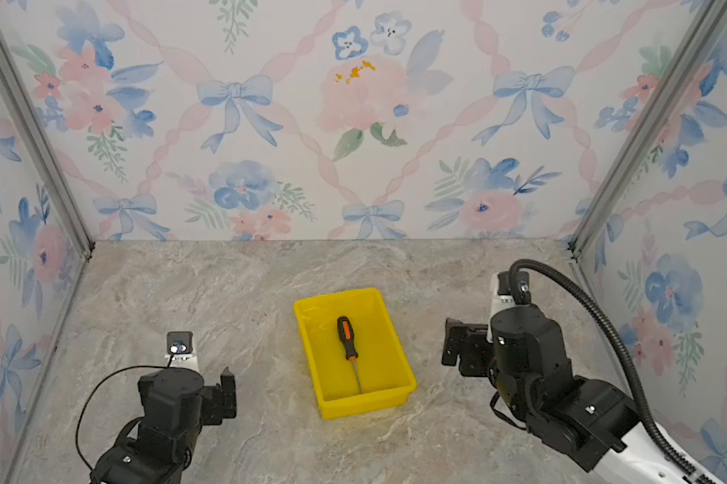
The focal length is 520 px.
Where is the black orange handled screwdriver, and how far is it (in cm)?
(345, 329), 103.8 cm
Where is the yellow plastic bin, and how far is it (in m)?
(387, 378), 0.999 m
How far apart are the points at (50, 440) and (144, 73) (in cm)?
68.7
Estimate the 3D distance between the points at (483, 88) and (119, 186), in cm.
77.3
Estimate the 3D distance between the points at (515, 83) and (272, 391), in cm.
73.5
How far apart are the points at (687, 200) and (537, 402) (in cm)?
64.4
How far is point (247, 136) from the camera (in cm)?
104.3
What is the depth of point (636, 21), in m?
0.866
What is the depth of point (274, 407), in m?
0.965
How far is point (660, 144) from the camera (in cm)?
98.5
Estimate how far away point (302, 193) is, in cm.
115.2
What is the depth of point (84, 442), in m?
0.925
